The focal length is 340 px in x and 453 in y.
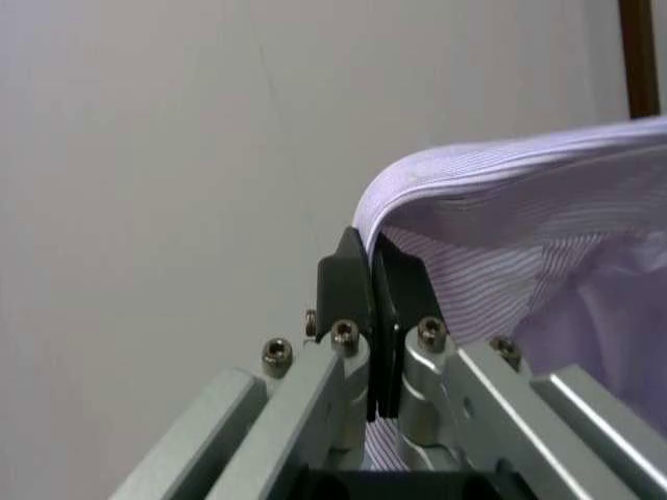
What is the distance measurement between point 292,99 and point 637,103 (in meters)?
0.83

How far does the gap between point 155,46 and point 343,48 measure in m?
0.39

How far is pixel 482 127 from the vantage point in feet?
2.64

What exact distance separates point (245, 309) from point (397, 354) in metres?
0.73

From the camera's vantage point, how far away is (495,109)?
802 millimetres

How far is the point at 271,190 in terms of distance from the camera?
761mm

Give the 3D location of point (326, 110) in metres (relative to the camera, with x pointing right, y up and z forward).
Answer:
(-0.005, 0.229, 0.751)

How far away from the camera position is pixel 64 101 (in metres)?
0.68

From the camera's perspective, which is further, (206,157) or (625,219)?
(206,157)

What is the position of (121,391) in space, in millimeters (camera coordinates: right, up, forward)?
(-478, -245, 779)

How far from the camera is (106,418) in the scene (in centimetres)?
78.4

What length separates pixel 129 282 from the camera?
29.43 inches

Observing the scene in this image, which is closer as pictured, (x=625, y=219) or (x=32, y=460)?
(x=625, y=219)

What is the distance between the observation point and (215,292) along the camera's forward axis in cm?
77.7

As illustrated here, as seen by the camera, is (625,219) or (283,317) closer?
(625,219)

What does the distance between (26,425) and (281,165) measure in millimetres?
721

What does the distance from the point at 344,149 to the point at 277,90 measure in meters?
0.17

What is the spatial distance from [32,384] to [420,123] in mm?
973

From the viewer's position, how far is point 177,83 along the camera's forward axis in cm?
70.2

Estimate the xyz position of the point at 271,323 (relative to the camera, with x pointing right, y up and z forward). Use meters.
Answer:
(-0.136, -0.131, 0.802)

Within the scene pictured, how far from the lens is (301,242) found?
0.79 meters
